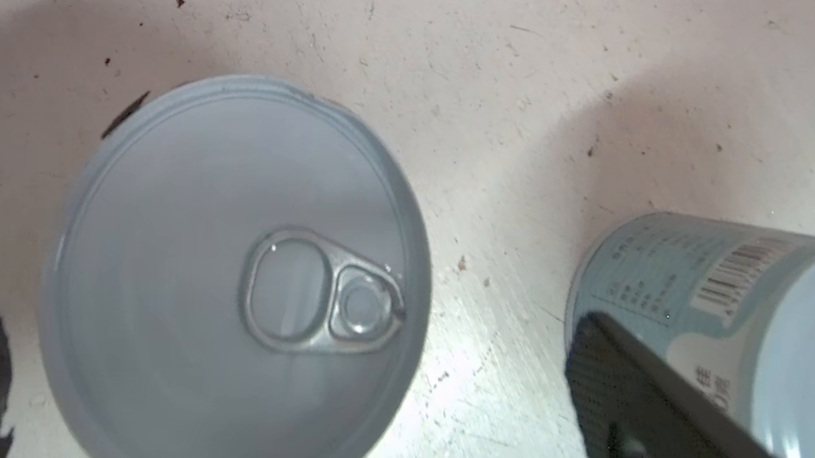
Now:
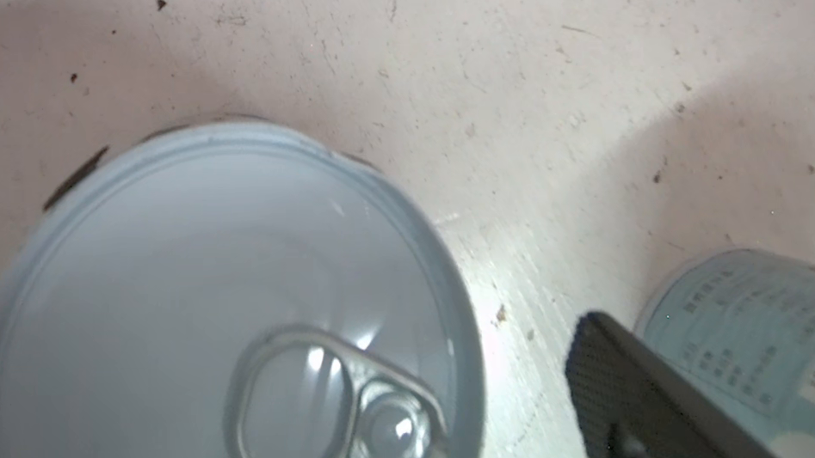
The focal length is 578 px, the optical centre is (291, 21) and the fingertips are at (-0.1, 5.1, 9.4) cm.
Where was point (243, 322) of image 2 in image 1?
[249, 223]
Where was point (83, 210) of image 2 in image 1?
[131, 138]
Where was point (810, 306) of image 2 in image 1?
[703, 243]
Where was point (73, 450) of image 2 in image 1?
[126, 315]
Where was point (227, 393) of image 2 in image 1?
[238, 276]
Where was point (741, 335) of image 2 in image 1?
[652, 270]
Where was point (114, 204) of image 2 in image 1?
[154, 135]
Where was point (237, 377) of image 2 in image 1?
[245, 265]
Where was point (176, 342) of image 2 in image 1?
[201, 237]
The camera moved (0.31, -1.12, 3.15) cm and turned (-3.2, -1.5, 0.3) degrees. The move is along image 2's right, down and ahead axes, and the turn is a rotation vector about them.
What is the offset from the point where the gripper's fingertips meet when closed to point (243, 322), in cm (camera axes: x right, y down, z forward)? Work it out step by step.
Match in image 1: (249, 223)
Lens distortion: small
With the camera's turn undone = (249, 223) rotated by (3.2, 1.5, -0.3) degrees = (266, 187)
Parallax in y = 187 - 322 = -135 px
Pixels from centre = 187 - 21 = 166 px
Depth = (focal length * move down - pixels from centre * move ahead) / parallax = (578 * (-1.12) - 166 * 3.15) / (-135) = (-647.36 - 522.9) / (-135) = -1170.26 / (-135) = 8.7 cm
Right of the camera ≈ -0.7 cm
Down from the camera ≈ 4.2 cm
From the fingertips = (right, down, depth) - fingertips = (-0.7, 4.2, 8.7) - (-0.1, 5.1, 9.4) = (-0.6, -0.9, -0.7) cm
If I closed now, would that point be between the fingertips? maybe
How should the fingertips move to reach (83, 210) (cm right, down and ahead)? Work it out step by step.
Match in image 1: (131, 138)
Lens distortion: small
With the camera's turn undone = (131, 138) rotated by (3.2, 1.5, -0.3) degrees = (149, 105)
Parallax in y = 105 - 210 = -105 px
Pixels from centre = 105 - 21 = 84 px
Depth = (focal length * move down - pixels from centre * move ahead) / parallax = (578 * (-1.12) - 84 * 3.15) / (-105) = (-647.36 - 264.6) / (-105) = -911.96 / (-105) = 8.7 cm
Right of the camera = (x - centre x) * depth / focal length = (83 - 291) * 8.7 / 578 = -3.1 cm
Down from the camera = (y - centre y) * depth / focal length = (210 - 21) * 8.7 / 578 = 2.8 cm
From the fingertips = (right, down, depth) - fingertips = (-3.1, 2.8, 8.7) - (-0.1, 5.1, 9.4) = (-3.0, -2.3, -0.7) cm
If I closed now, would that point be between the fingertips? no
